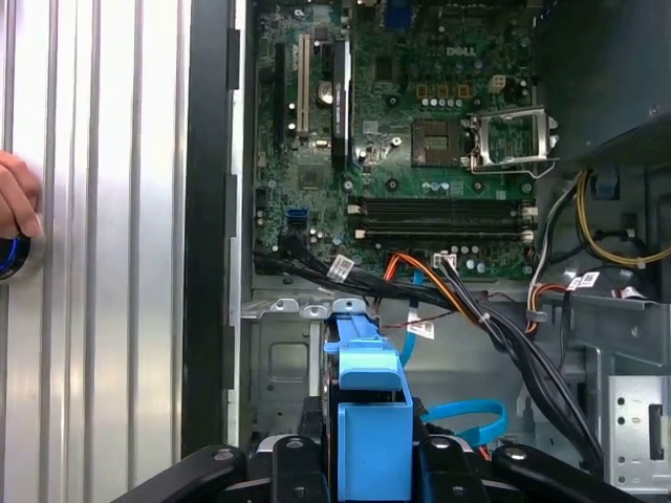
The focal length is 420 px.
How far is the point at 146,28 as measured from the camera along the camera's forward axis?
389mm

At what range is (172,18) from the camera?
0.39 metres

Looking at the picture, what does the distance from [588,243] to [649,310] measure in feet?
0.37

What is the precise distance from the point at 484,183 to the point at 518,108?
0.07m

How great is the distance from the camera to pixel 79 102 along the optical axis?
385 millimetres

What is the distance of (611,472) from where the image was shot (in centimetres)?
21.2

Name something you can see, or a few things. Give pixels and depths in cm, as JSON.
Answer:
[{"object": "slatted table", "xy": [106, 263], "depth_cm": 38.0}]

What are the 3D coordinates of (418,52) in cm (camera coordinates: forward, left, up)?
(36.8, -7.6, 18.1)

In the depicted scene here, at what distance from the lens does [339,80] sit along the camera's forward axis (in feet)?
0.97

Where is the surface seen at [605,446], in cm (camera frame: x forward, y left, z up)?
(21.5, -14.2, -10.0)

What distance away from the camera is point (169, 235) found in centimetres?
38.1

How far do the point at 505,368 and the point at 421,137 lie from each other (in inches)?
8.68

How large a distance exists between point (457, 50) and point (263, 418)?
37.0 cm

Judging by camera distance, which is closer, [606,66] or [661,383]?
[661,383]

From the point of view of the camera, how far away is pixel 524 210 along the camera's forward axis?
34.7 cm

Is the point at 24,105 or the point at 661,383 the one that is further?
the point at 24,105

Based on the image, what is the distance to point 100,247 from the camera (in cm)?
38.1

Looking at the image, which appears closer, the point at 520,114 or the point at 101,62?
the point at 520,114
